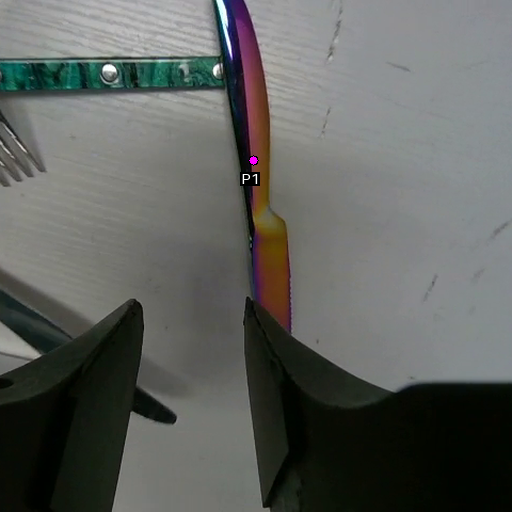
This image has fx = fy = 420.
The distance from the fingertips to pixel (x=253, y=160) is 0.077 meters.
